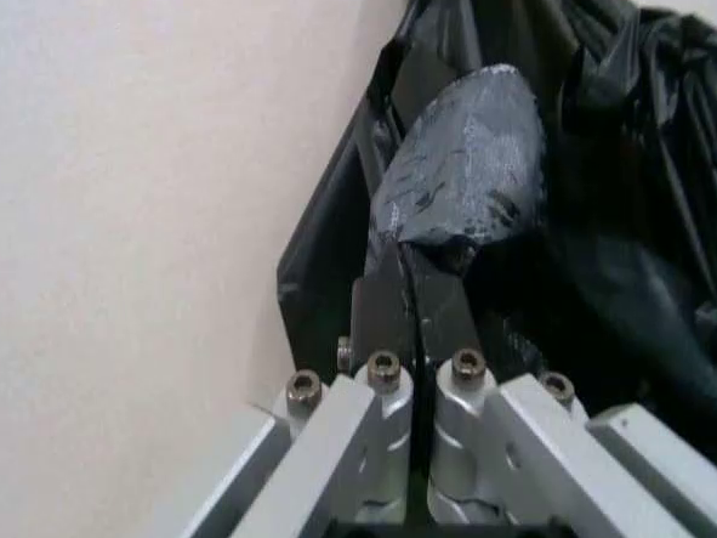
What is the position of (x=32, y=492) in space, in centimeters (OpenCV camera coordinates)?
(-20.7, 10.6, 25.1)

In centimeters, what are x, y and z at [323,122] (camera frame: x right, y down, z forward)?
(-2.2, -7.1, 25.2)

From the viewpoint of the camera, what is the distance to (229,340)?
26.8 cm

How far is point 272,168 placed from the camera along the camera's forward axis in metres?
0.249

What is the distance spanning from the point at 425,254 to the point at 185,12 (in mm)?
176

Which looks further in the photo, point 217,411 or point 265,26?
point 217,411

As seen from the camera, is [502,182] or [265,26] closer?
[502,182]

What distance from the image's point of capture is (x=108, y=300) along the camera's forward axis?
23.7cm

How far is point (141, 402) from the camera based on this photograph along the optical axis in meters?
0.259

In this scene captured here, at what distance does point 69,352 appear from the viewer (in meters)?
0.238

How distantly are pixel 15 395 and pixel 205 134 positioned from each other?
0.532ft

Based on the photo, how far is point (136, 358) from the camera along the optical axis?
0.251 meters

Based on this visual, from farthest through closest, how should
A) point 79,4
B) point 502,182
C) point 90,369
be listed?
point 90,369
point 79,4
point 502,182

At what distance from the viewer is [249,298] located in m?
0.265

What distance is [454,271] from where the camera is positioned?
0.126 meters

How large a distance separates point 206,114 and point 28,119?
87 millimetres

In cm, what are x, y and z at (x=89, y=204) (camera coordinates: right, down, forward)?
(-15.2, -2.7, 22.2)

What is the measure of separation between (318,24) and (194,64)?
7.4 cm

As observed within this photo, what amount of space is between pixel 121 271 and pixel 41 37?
9.8cm

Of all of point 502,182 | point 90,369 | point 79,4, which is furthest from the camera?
point 90,369

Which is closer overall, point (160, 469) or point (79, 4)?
point (79, 4)

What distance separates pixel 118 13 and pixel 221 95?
0.187 feet

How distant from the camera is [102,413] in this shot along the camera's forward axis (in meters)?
0.253
